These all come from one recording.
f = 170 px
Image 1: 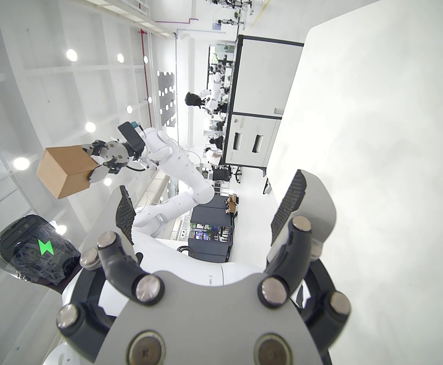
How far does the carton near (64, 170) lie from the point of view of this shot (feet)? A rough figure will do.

1 ft

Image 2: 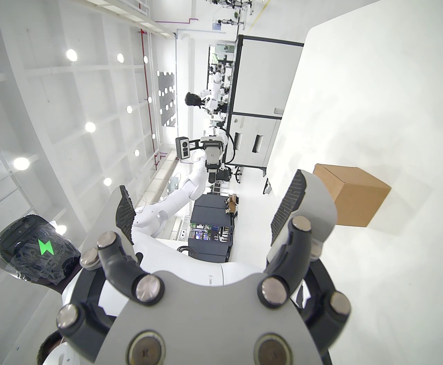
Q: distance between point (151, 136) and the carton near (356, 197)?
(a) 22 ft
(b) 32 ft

(a)

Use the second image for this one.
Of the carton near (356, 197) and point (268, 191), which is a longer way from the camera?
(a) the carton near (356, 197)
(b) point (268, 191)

(b)

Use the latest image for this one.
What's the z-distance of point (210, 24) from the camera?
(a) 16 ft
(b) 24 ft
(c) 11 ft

(a)

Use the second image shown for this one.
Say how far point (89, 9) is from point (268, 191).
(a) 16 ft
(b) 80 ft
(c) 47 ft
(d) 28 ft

(a)

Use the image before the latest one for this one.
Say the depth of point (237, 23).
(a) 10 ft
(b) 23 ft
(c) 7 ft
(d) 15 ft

(d)

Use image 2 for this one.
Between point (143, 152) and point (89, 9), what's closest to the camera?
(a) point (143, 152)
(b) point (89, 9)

(b)

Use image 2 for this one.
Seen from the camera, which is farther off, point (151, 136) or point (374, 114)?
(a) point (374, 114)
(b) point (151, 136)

(b)

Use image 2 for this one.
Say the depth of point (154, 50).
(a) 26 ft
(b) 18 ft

(b)

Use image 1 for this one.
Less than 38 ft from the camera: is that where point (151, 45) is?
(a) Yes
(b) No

(a)

